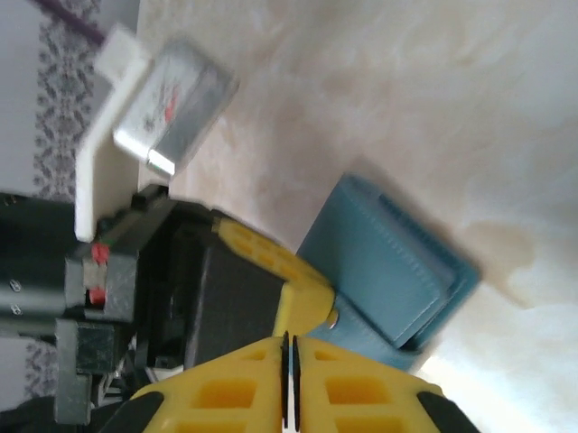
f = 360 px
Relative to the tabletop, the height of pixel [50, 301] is 0.13 meters.
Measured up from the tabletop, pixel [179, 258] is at 0.09 meters.
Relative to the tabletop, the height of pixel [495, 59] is 0.00 meters.
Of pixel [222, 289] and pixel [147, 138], pixel [147, 138] is higher.
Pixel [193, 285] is 0.08 meters above the tabletop.
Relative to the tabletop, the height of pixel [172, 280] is 0.09 meters.
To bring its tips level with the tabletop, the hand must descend 0.08 meters.
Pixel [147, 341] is 0.10 meters above the tabletop.
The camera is 0.14 meters above the tabletop.
